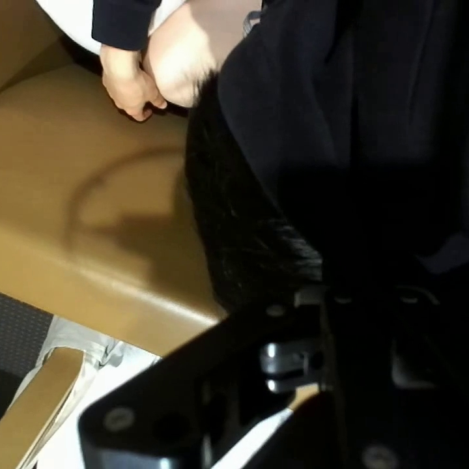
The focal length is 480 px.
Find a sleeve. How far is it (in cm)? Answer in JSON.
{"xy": [124, 31], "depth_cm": 63.3}
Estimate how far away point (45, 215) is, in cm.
69.4
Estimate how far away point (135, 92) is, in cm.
71.5
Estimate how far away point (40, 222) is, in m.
0.687
